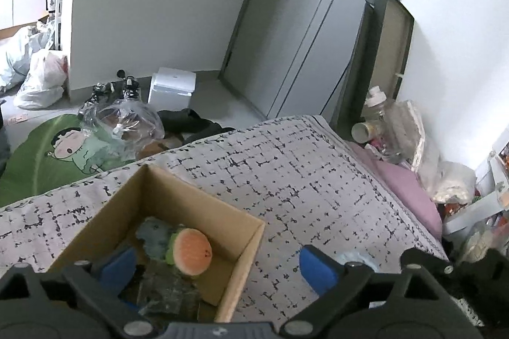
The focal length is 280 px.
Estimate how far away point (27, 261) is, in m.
0.260
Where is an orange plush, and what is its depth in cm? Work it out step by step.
Position in the image: (191, 250)
Opposite edges: (192, 228), (192, 277)
Size in pixels = 277 − 228 = 49 px
Real size ≈ 5.7 cm
Distance from the camera = focal length × real size / size in pixels = 280 × 5.7 / 49 = 32.6 cm
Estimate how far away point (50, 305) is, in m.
0.060
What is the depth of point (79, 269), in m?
0.086
